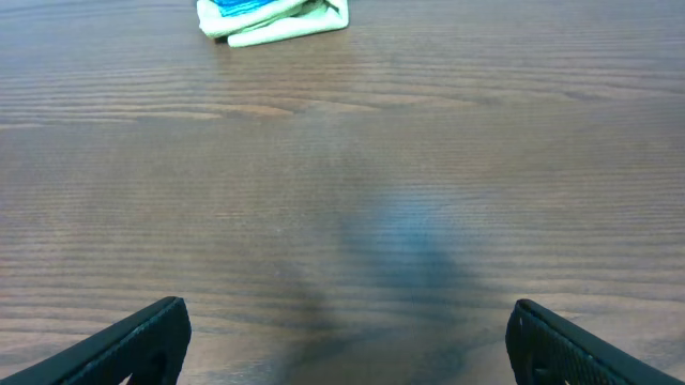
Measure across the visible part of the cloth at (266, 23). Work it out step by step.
True span ≈ 15.1 cm
Opposite edges: (200, 23), (348, 23)
Apparent span = 348 − 200 = 148 px
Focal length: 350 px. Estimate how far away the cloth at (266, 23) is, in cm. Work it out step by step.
Distance = focal length × true span / apparent span = 350 × 15.1 / 148 = 35.7 cm
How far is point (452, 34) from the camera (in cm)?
36.7
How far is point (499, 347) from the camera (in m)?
0.187
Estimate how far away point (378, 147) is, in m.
0.276
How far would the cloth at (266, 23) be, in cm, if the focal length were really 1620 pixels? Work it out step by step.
Distance = focal length × true span / apparent span = 1620 × 15.1 / 148 = 165.3 cm
